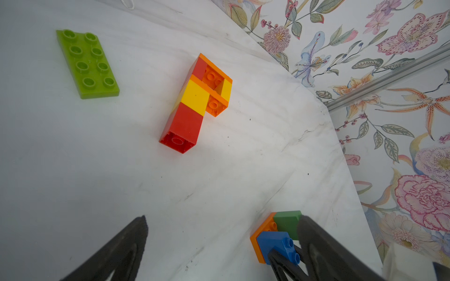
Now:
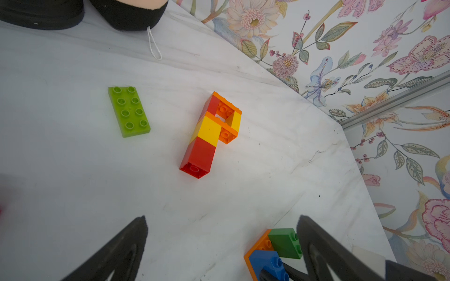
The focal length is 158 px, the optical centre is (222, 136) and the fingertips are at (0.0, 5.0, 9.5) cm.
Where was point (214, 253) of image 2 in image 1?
[202, 236]
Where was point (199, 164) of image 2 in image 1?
[183, 134]
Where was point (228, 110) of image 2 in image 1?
[217, 78]
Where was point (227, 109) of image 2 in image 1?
[216, 77]
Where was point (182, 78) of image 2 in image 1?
[161, 35]
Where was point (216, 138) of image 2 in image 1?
[203, 108]
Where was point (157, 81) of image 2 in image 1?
[128, 34]
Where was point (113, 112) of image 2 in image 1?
[65, 62]
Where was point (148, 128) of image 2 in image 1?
[116, 89]
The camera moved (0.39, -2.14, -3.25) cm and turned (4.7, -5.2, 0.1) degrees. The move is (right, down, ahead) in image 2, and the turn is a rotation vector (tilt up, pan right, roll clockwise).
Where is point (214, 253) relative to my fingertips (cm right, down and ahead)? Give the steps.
Same point in image 1: (202, 236)
Lens distortion: small
Without the rotation = (202, 236) rotated by (-4.7, 5.2, -0.1) degrees = (216, 254)
Parallax in x = 216 - 214 = 2 px, too small to triangulate
Depth by eye ~ 19.7 cm
Right of the camera ~ -1.1 cm
Down from the camera ~ 13.7 cm
Offset = (right, down, depth) - fingertips = (-1.1, 13.7, 19.7) - (0.0, 5.0, 9.5) = (-1.1, 8.7, 10.2) cm
Is that point where the fingertips would close? no
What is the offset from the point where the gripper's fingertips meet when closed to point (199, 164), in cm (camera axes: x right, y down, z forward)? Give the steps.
Same point in image 1: (183, 134)
Lens distortion: small, but non-square pixels can throw off triangulation
Depth by eye ~ 20.0 cm
Right of the camera ~ -3.0 cm
Down from the camera ~ 3.2 cm
Offset = (right, down, depth) - fingertips = (-3.0, 3.2, 20.0) - (0.0, 5.0, 9.5) = (-3.0, -1.8, 10.5) cm
Is that point where the fingertips would close? no
